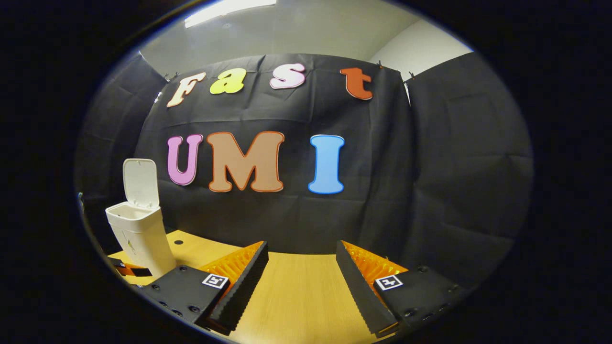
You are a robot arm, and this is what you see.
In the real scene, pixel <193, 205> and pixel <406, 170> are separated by 1.07 m, point to point.
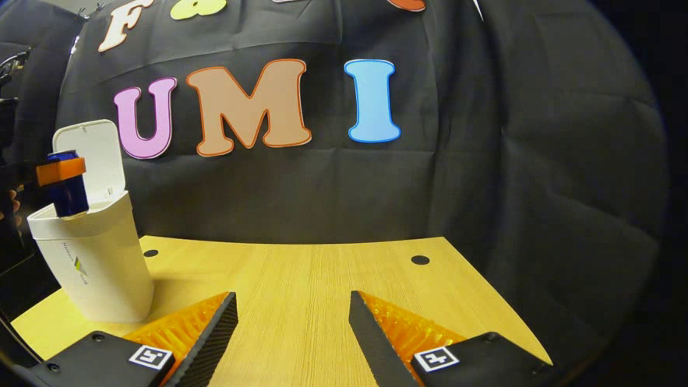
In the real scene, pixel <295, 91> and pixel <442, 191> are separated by 0.56 m, point to point.
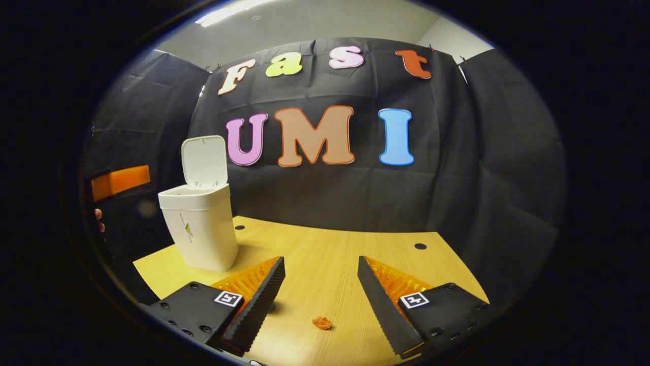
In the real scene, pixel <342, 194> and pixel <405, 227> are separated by 0.35 m, point to point.
